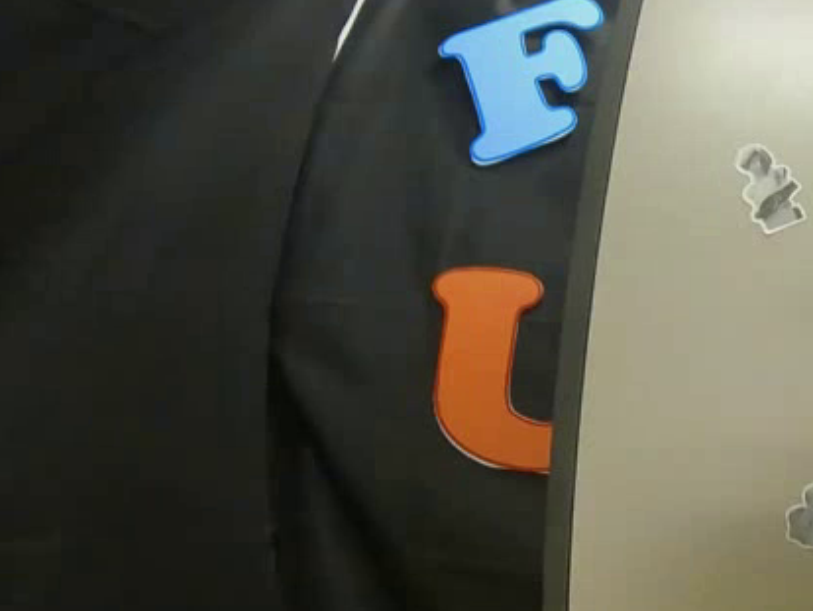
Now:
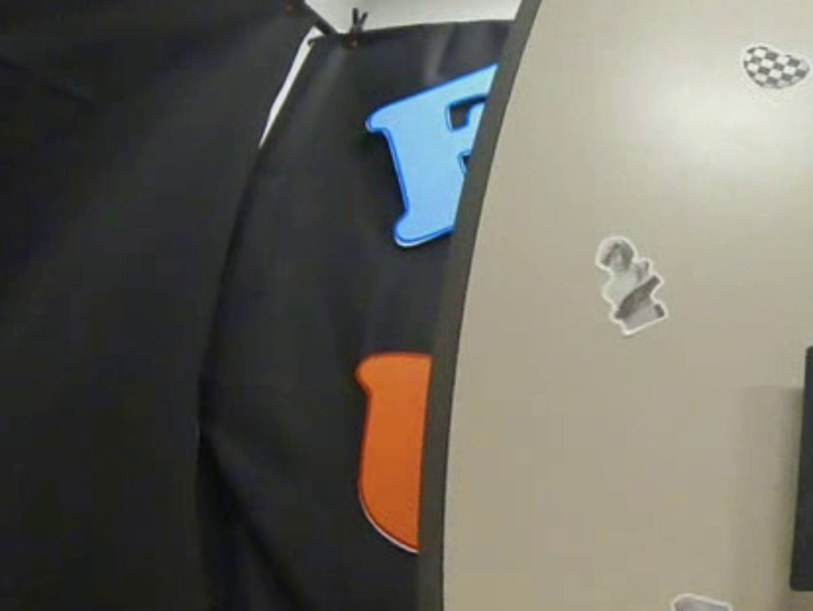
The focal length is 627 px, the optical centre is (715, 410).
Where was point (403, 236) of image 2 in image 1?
[480, 156]
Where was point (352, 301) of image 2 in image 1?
[427, 219]
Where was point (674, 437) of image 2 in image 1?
[811, 334]
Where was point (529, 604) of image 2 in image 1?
[660, 496]
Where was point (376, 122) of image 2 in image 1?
[448, 49]
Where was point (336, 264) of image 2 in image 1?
[410, 183]
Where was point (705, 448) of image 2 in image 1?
out of view
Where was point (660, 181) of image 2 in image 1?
[795, 98]
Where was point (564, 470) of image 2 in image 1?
[704, 364]
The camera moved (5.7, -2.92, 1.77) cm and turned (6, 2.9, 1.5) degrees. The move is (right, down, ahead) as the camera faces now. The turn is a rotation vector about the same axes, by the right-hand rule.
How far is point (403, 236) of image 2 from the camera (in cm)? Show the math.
In image 1: (480, 156)
Lens distortion: too large to triangulate
Depth ≈ 72.4 cm
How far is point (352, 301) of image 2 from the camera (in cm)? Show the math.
In image 1: (427, 219)
Lens distortion: too large to triangulate
Depth ≈ 69.7 cm
